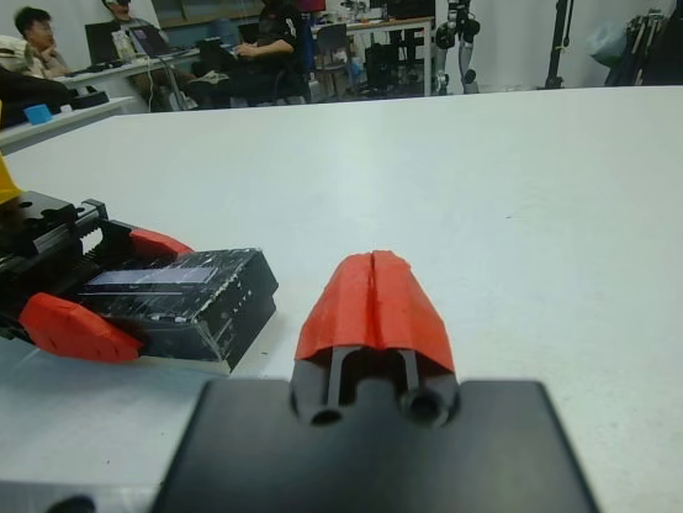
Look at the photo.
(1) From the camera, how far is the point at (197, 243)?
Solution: I'd say 28.3 centimetres.
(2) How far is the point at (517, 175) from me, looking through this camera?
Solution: 29.6 centimetres or so.
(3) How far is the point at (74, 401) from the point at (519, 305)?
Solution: Around 21.3 centimetres.
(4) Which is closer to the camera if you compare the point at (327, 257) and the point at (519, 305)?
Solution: The point at (519, 305), I think.
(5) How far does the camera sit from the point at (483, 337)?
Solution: Approximately 15.9 centimetres.
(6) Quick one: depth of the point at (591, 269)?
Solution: The depth is 18.5 centimetres.
